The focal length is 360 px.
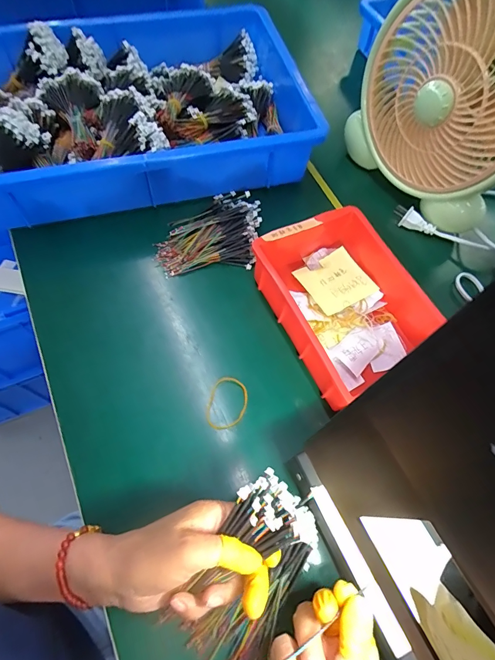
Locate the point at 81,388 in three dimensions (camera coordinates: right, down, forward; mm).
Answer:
(-176, 63, 371)

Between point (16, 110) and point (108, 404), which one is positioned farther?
point (16, 110)

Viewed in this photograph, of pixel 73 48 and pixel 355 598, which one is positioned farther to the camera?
pixel 73 48

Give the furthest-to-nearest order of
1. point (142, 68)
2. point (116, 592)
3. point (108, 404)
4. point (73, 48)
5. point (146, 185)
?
point (142, 68) → point (73, 48) → point (146, 185) → point (108, 404) → point (116, 592)

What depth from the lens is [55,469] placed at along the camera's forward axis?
3.538 feet

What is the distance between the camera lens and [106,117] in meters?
0.487

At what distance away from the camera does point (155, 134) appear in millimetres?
426

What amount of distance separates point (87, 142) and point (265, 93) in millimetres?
278

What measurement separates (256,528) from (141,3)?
0.804 metres

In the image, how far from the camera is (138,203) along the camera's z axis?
468mm

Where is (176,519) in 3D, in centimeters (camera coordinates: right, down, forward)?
(-5.2, 13.7, 24.8)

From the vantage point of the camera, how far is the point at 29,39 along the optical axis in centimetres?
50.2

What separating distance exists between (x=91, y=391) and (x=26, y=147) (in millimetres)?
313

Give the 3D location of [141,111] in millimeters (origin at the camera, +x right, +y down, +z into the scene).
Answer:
(-137, -277, 471)

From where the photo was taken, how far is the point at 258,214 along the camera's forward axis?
0.466 metres

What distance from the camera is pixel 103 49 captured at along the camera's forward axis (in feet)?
1.876

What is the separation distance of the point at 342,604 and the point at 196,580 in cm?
10.3

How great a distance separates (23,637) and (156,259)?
14.45 inches

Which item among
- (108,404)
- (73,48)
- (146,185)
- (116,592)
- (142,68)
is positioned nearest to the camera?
(116,592)

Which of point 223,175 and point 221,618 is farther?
point 223,175

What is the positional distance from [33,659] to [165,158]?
460 mm

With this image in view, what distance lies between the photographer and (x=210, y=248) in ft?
1.460

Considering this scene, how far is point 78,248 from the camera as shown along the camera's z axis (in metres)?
0.441
